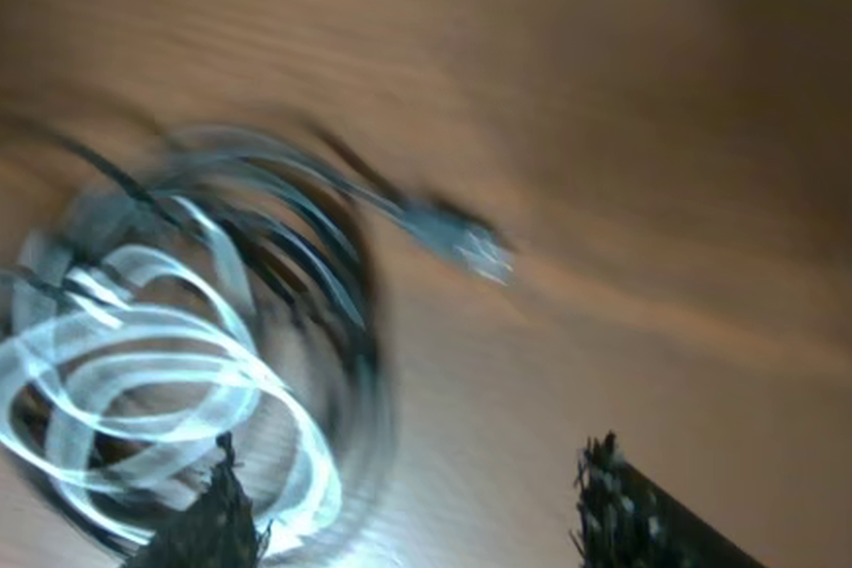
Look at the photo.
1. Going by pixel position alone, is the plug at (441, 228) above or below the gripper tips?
Above.
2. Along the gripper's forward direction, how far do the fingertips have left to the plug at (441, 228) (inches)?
7 in.
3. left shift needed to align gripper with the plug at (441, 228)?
No.
